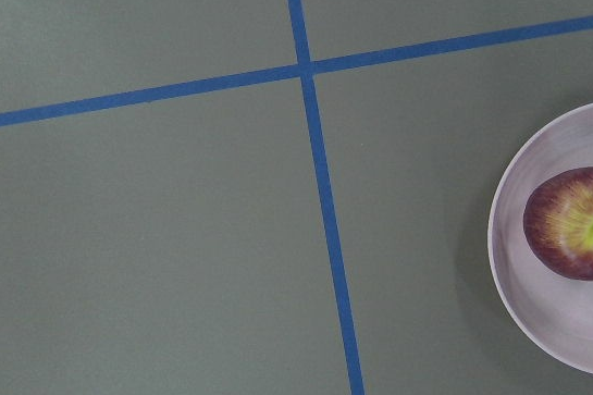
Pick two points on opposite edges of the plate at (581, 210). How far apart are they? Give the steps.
Physical span: about 19.0 cm
Edge pixels: (581, 107), (581, 369)
Span in pixels = 369 - 107 = 262 px
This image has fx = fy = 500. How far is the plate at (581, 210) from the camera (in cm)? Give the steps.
Depth = focal length * physical span / span in pixels = 500 * 19.0 / 262 = 36.3 cm
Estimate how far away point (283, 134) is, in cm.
39.4
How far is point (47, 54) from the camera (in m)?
0.399
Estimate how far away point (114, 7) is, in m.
0.397
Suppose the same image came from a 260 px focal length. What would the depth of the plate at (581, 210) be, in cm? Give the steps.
Depth = focal length * physical span / span in pixels = 260 * 19.0 / 262 = 18.9 cm
